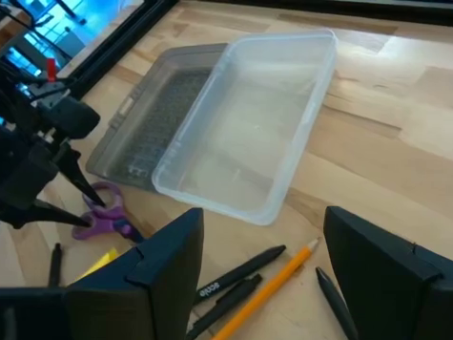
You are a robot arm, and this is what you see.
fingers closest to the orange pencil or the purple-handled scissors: The orange pencil
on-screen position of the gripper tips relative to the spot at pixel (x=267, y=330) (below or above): Above
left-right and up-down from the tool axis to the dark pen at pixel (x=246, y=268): 0.7 centimeters to the left; 10.9 centimeters down
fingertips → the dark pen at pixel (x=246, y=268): 15.8 centimeters
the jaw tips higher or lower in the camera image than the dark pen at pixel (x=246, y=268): Higher
